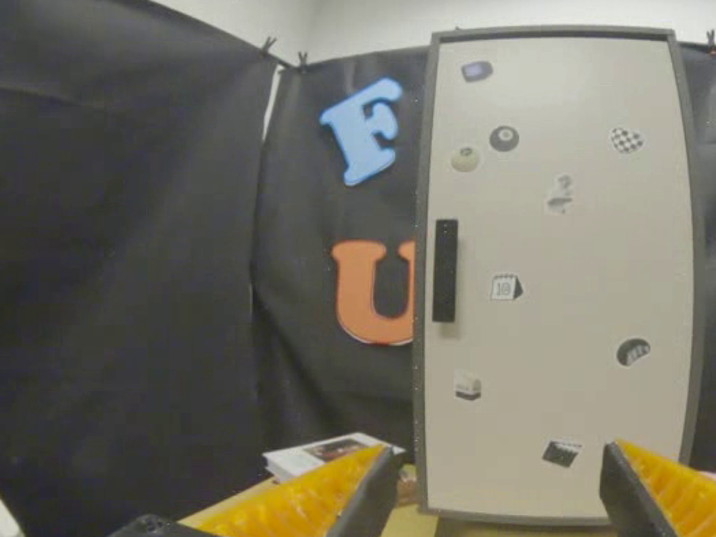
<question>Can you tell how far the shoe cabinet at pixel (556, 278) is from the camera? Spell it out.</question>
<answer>forty-eight centimetres</answer>
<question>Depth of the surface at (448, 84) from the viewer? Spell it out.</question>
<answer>fifty-six centimetres</answer>
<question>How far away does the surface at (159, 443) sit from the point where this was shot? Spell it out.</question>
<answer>one hundred three centimetres</answer>
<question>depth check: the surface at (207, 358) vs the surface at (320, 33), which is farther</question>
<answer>the surface at (320, 33)</answer>
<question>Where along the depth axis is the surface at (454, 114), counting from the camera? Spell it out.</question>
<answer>fifty-five centimetres</answer>
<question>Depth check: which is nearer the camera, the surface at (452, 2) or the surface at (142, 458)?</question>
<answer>the surface at (142, 458)</answer>
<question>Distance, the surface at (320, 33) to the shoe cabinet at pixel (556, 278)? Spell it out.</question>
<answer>two hundred nine centimetres</answer>
